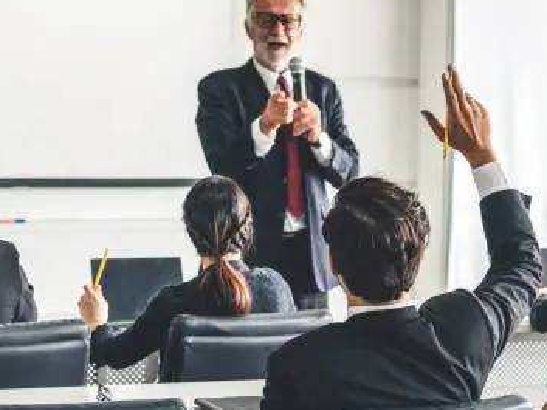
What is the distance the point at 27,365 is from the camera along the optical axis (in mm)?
3115

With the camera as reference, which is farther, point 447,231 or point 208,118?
point 447,231

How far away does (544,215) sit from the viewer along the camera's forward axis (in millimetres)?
6976

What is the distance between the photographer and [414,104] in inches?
278

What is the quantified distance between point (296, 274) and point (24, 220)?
2.28 m

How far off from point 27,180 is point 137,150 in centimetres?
53

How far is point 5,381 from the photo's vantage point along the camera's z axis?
10.2 ft

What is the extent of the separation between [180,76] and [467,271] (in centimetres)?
169

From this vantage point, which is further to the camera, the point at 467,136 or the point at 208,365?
the point at 208,365

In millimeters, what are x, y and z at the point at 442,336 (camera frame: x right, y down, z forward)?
(272, 212, 2246)

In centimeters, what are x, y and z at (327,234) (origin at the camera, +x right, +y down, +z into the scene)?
(9, 5, 224)

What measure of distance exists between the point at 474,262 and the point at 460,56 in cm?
101

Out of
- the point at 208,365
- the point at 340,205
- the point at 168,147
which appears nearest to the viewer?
the point at 340,205

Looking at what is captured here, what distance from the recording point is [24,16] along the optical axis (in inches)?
249

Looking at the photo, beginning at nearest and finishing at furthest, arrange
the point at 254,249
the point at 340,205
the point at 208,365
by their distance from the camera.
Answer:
the point at 340,205
the point at 208,365
the point at 254,249

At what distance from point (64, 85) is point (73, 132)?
8.5 inches

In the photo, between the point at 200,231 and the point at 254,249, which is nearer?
the point at 200,231

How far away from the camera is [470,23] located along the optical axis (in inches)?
266

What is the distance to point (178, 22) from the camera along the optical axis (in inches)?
259

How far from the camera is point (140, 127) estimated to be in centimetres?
656

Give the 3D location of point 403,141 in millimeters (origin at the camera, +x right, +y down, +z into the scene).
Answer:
(659, -322, 7063)

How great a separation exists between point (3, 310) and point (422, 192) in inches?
152

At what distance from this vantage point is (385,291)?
2.20 metres
